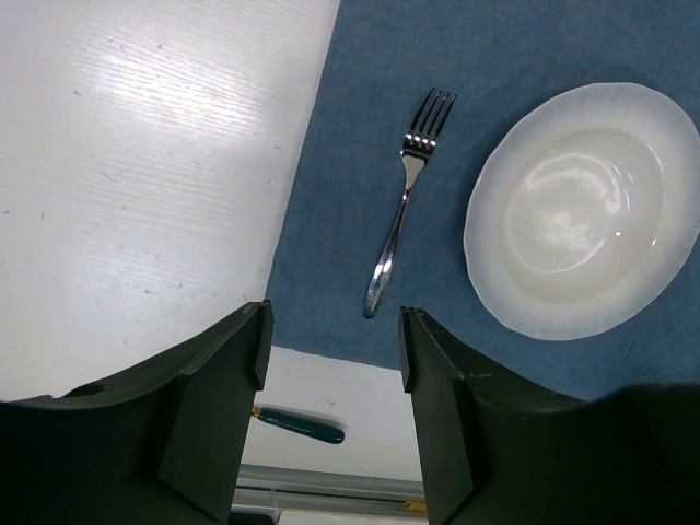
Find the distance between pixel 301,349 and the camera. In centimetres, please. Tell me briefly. 37.4 centimeters.
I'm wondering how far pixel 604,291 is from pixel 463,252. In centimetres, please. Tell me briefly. Around 13.3 centimeters, point to point.
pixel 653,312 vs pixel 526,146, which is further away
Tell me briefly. Probably pixel 653,312.
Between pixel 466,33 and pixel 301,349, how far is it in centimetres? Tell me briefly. Around 28.0 centimeters.
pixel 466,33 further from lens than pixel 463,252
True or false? False.
